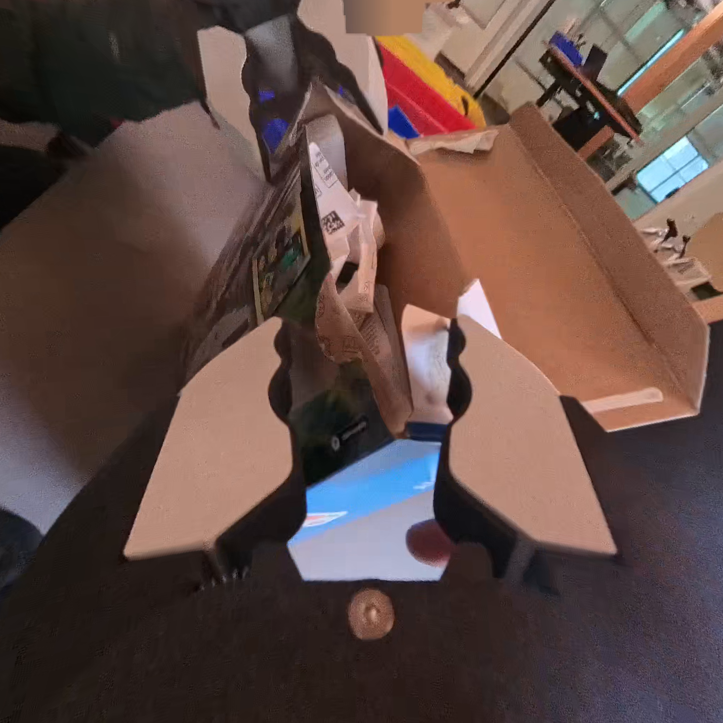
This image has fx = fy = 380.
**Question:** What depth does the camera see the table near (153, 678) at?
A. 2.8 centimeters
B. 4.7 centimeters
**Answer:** B.

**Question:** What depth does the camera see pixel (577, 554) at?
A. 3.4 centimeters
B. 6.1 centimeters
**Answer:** B.

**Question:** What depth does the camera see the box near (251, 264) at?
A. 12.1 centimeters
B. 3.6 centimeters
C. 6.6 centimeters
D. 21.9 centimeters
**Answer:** D.

